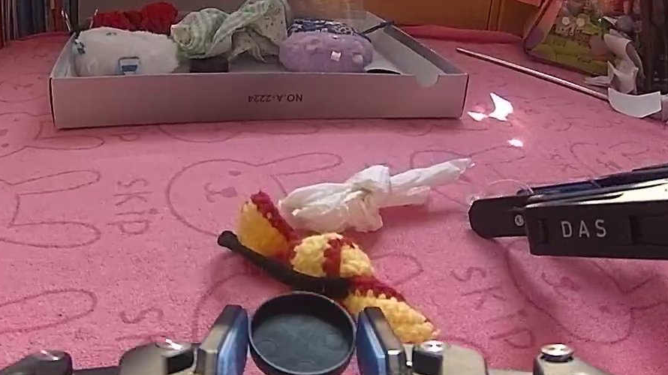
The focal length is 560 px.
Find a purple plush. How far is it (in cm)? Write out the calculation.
Location: (310, 51)
Edge pixels: (279, 51), (374, 51)
Size in pixels = 374 - 279 = 95 px
True size ≈ 8.2 cm
Depth = focal length * true size / size in pixels = 560 * 8.2 / 95 = 48.3 cm
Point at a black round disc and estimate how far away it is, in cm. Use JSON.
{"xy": [302, 335], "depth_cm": 15.8}
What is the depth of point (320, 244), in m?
0.216
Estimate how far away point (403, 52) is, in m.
0.507
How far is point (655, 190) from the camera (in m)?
0.174
